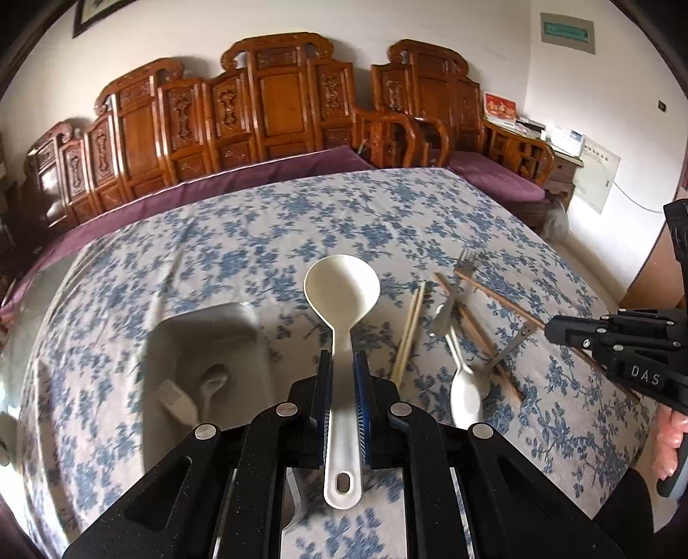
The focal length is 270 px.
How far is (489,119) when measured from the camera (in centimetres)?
119.1

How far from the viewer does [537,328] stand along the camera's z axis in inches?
11.13

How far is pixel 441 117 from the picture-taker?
1.150 metres

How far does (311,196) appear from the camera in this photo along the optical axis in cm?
52.2

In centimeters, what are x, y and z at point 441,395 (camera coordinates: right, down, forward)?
(9.6, 10.1, 23.3)

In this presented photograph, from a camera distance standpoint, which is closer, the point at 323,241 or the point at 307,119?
the point at 323,241

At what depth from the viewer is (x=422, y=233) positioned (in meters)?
0.426

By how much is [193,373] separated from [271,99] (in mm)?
1190

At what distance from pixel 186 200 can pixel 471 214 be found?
94.0 cm

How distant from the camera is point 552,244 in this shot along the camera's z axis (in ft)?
4.263

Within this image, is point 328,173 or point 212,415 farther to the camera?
point 328,173

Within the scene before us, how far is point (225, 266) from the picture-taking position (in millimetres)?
369

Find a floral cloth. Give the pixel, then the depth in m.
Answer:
(267, 241), 0.411 m

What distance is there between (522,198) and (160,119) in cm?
164.4

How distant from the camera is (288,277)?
35.1 cm

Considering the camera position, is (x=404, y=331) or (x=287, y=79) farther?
(x=287, y=79)

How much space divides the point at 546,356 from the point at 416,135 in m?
0.682

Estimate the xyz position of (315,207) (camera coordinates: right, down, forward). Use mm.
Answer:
(-55, -165, 491)
